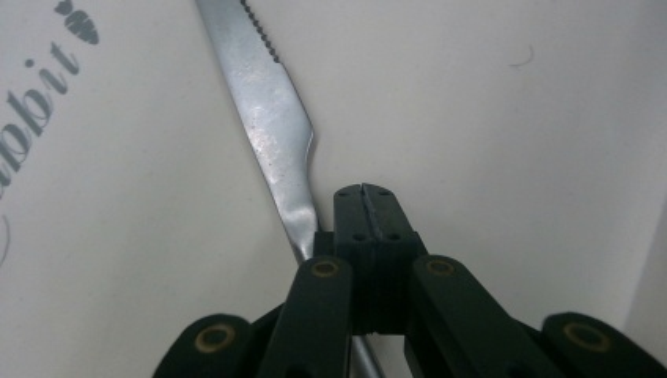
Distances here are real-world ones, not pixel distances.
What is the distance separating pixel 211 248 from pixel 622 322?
137mm

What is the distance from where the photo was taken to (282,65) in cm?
12.0

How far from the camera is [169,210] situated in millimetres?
113

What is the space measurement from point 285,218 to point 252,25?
0.070 metres

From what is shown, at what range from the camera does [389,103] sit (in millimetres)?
120

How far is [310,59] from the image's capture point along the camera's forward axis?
0.397ft

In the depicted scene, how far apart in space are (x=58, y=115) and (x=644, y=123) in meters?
0.204

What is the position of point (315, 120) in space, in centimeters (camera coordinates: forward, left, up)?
(11.8, 0.6, 2.4)

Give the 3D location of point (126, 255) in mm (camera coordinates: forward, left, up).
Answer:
(111, 67, -22)

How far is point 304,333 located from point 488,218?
8.5 centimetres

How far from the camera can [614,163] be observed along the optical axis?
0.118 metres

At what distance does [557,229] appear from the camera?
115 mm

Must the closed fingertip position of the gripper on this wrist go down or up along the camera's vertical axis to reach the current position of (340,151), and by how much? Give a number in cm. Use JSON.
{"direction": "up", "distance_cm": 2.0}

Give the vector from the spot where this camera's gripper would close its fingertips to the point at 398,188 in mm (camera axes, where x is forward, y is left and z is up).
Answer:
(2, -12, 8)

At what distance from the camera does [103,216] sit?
112 millimetres

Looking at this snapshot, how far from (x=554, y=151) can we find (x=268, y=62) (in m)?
0.105

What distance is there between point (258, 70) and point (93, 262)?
8.4 centimetres

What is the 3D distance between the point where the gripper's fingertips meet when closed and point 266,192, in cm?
3.3

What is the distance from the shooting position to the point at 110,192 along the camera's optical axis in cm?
11.3

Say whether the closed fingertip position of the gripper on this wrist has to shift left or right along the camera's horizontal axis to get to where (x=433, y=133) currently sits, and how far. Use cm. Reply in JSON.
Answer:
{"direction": "right", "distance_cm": 2.5}

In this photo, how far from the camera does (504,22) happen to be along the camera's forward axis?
0.124 metres

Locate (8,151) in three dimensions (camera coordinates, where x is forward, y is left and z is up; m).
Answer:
(0.114, 0.109, 0.013)
